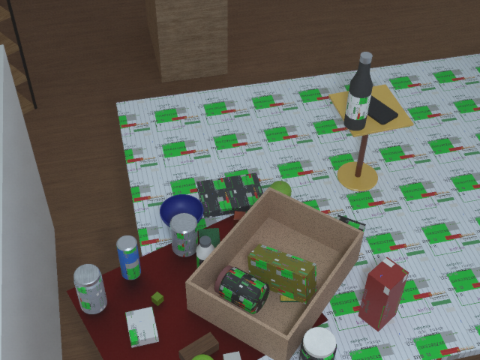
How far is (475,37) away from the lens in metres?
3.811

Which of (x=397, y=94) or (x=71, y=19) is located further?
(x=71, y=19)

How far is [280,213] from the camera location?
2008 millimetres

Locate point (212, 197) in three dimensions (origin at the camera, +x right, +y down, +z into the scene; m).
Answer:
(-0.082, 0.053, 2.075)

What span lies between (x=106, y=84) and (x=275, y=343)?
2.143m

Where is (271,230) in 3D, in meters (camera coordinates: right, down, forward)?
(0.093, 0.147, 2.016)

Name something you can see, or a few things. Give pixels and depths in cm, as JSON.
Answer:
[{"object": "block", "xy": [199, 347], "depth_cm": 171.2}, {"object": "box", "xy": [283, 273], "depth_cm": 176.7}]

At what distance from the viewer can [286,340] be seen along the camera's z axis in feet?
5.363

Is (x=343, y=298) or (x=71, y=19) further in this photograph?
(x=71, y=19)

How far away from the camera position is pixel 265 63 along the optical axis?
11.868 feet

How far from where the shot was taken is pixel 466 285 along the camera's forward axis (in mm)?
1894

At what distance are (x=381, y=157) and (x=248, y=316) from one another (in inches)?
32.28

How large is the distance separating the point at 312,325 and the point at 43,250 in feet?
3.429

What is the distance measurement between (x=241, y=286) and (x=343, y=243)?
0.335m

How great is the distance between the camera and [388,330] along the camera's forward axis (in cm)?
179.1

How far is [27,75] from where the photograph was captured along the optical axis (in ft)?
10.477

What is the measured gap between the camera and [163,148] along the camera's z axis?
2260 millimetres
